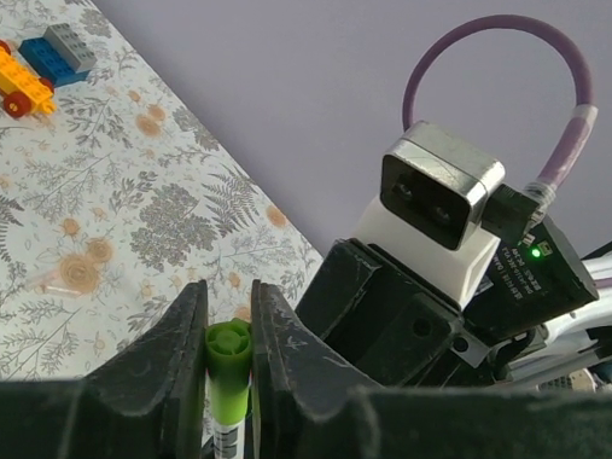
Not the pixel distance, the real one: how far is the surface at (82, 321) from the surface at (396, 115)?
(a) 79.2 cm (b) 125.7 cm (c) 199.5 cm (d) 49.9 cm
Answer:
(d)
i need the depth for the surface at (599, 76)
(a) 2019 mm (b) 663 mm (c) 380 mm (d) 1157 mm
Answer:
(b)
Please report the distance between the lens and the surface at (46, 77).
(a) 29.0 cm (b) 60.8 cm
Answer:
(b)
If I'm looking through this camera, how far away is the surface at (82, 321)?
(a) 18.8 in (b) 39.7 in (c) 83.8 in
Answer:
(a)
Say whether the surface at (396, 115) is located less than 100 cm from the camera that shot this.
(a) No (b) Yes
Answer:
(b)
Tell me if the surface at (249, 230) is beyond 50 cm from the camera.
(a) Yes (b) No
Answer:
(a)
